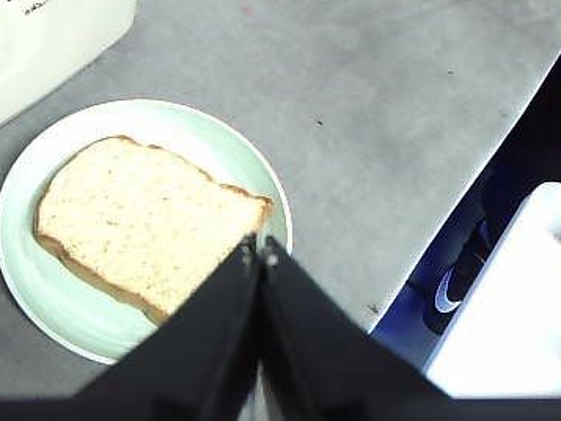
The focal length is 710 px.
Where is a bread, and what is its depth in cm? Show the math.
Pixel: (132, 217)
Edge pixels: (104, 289), (183, 157)
Span in the image = sqrt((183 - 104)^2 + (289 - 157)^2) = 154 px
Real span ≈ 11.2 cm
Depth = focal length * real span / span in the image = 710 * 11.2 / 154 = 51.6 cm
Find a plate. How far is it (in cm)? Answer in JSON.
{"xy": [77, 314], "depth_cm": 45.6}
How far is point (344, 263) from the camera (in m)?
0.531
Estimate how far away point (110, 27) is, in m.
0.553
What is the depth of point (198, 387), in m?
0.080
